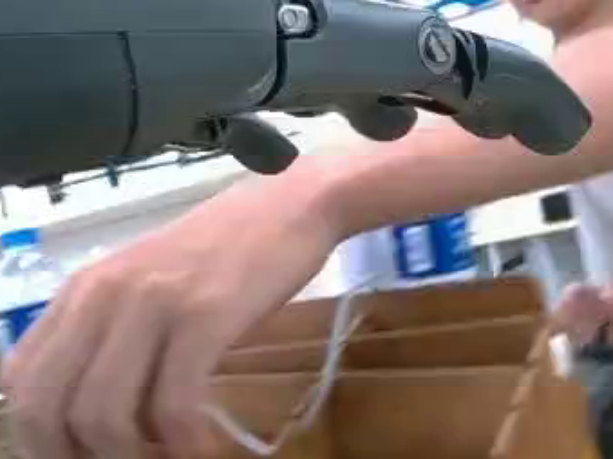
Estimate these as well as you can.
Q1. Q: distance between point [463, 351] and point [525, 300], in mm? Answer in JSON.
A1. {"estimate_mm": 36}

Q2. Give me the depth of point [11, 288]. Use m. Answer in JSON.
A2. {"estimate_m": 0.668}

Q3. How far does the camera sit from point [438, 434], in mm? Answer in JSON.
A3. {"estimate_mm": 329}

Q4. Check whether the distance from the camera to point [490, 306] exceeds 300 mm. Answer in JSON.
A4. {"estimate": true}

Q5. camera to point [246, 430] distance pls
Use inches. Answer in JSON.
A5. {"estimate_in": 15.6}

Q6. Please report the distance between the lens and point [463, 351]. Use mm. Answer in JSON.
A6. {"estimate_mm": 348}

